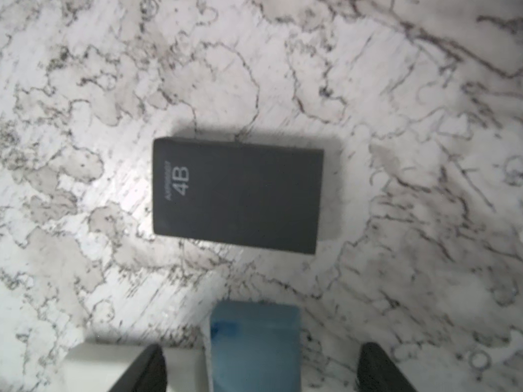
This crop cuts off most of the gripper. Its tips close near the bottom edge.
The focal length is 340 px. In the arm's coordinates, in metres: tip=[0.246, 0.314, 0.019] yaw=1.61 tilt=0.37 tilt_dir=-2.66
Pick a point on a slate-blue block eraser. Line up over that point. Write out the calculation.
Slate-blue block eraser: pixel (253, 330)
Where the gripper would land: (265, 368)
Error right in the image ≈ -0.004 m
Error up in the image ≈ 0.011 m
Image right, in the arm's axes = (cos(yaw), sin(yaw)) = (cos(1.61), sin(1.61)) = (-0.039, 0.999)
Image up, in the arm's axes = (-sin(yaw), cos(yaw)) = (-0.999, -0.039)
Move = error right × image right + error up × image up = -0.004 × (-0.039, 0.999) + 0.011 × (-0.999, -0.039) = (-0.011, -0.004) m
Goal = tip + move = (0.246, 0.314) + (-0.011, -0.004) = (0.235, 0.310) m
Distance to move = √((-0.011)² + (-0.004)²) = 0.012 m
Lined up before the move (within 0.02 m)? 0.012 < 0.02, so yes
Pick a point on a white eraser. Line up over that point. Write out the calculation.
White eraser: pixel (97, 364)
Where the gripper would land: (265, 368)
Error right in the image ≈ -0.053 m
Error up in the image ≈ -0.005 m
Image right, in the arm's axes = (cos(yaw), sin(yaw)) = (cos(1.61), sin(1.61)) = (-0.039, 0.999)
Image up, in the arm's axes = (-sin(yaw), cos(yaw)) = (-0.999, -0.039)
Move = error right × image right + error up × image up = -0.053 × (-0.039, 0.999) + (-0.005) × (-0.999, -0.039) = (0.007, -0.053) m
Goal = tip + move = (0.246, 0.314) + (0.007, -0.053) = (0.253, 0.261) m
Distance to move = √(0.007² + (-0.053)²) = 0.053 m
Lined up before the move (within 0.02 m)? 0.053 ≥ 0.02, so no
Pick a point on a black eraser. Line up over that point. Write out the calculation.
Black eraser: pixel (233, 192)
Where the gripper would land: (265, 368)
Error right in the image ≈ -0.009 m
Error up in the image ≈ 0.047 m
Image right, in the arm's axes = (cos(yaw), sin(yaw)) = (cos(1.61), sin(1.61)) = (-0.039, 0.999)
Image up, in the arm's axes = (-sin(yaw), cos(yaw)) = (-0.999, -0.039)
Move = error right × image right + error up × image up = -0.009 × (-0.039, 0.999) + 0.047 × (-0.999, -0.039) = (-0.047, -0.011) m
Goal = tip + move = (0.246, 0.314) + (-0.047, -0.011) = (0.199, 0.303) m
Distance to move = √((-0.047)² + (-0.011)²) = 0.048 m
Lined up before the move (within 0.02 m)? 0.048 ≥ 0.02, so no
